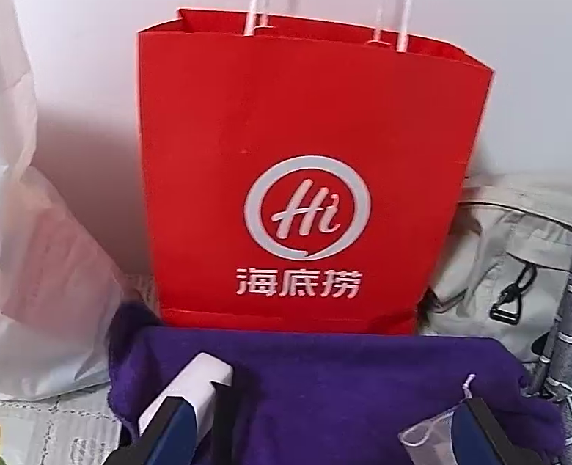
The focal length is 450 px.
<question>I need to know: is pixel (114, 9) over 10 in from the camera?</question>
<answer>yes</answer>
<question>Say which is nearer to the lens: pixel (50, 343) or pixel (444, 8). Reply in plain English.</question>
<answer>When pixel (50, 343) and pixel (444, 8) are compared by distance to the camera, the closer is pixel (50, 343).</answer>
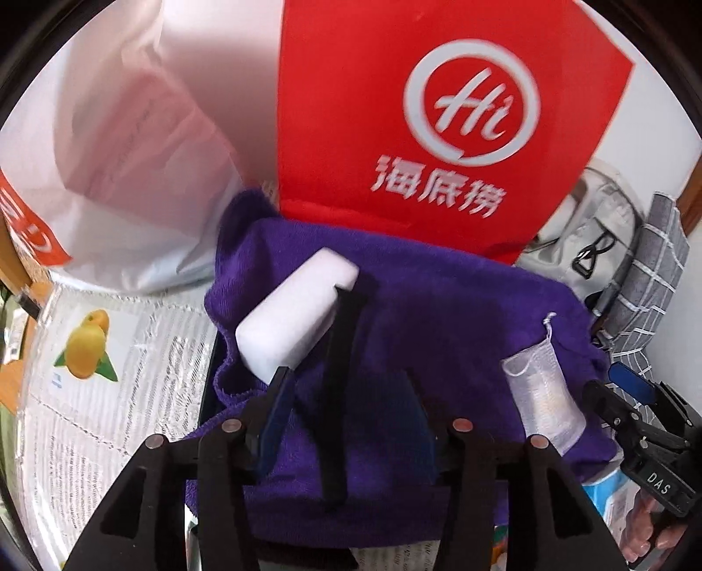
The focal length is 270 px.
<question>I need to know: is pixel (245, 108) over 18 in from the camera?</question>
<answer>no</answer>
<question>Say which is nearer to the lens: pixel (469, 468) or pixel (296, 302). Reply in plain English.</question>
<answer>When pixel (469, 468) and pixel (296, 302) are compared by distance to the camera, the closer is pixel (469, 468).</answer>
